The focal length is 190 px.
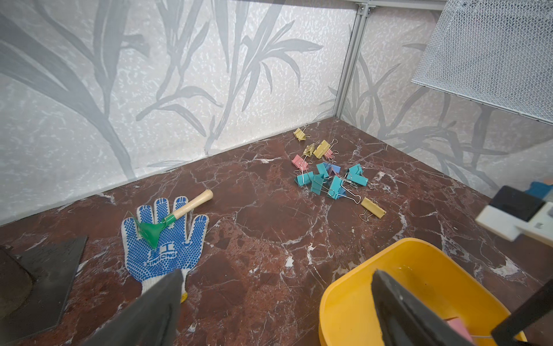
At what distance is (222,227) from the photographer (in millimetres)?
399

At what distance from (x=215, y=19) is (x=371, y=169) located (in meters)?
0.555

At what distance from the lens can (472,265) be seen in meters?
0.375

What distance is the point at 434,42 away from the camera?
0.523 m

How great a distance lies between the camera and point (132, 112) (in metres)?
0.444

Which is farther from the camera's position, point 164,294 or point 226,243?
point 226,243

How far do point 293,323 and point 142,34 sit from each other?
1.844 feet

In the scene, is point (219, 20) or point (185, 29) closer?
point (185, 29)

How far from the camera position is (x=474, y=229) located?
0.441m

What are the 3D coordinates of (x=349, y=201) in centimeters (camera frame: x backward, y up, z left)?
(-48.1, -6.9, -18.4)

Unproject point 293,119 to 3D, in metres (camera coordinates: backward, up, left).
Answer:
(-0.767, 0.192, -0.071)

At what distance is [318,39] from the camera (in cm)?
65.6

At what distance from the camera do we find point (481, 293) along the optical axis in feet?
0.915

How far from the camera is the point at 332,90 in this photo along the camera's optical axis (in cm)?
82.4

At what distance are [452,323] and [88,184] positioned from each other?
724 mm

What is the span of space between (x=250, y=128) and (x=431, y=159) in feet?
2.083

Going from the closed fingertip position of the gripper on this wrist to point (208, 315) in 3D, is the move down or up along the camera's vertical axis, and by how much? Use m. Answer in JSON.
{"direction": "down", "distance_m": 0.149}

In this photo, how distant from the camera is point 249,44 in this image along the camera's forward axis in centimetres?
53.0

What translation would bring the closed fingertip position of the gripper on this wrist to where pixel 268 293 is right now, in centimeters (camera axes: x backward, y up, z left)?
(-21.9, -13.5, 1.2)

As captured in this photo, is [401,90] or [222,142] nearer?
[222,142]

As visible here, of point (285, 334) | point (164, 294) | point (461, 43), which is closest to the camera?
point (164, 294)

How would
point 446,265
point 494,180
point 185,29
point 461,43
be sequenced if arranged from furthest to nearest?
point 494,180
point 461,43
point 185,29
point 446,265

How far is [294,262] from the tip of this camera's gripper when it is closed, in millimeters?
284

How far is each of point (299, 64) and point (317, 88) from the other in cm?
13.9

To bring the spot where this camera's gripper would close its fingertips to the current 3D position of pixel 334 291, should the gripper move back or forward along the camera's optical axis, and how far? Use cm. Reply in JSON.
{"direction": "forward", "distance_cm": 17.3}

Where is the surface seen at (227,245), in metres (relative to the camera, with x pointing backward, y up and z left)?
(-0.371, -0.132, 0.091)

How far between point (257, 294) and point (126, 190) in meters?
0.377
